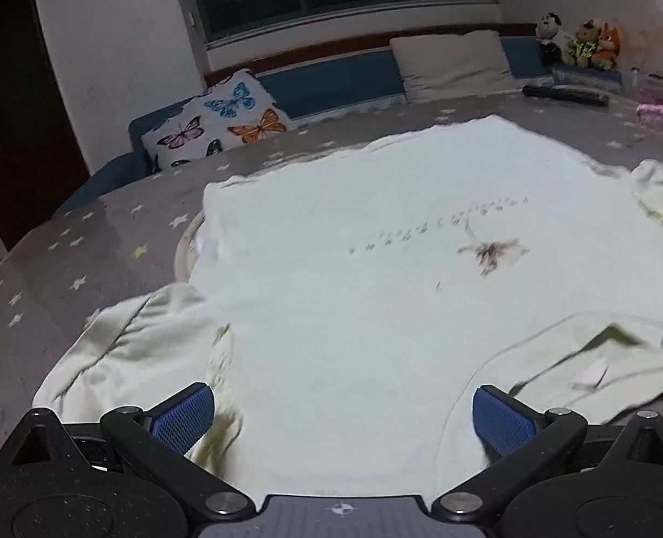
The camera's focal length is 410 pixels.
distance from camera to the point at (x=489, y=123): 47.5 centimetres
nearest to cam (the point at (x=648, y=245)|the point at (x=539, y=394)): the point at (x=539, y=394)
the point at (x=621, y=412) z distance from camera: 12.8 centimetres
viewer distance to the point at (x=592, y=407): 13.3 centimetres
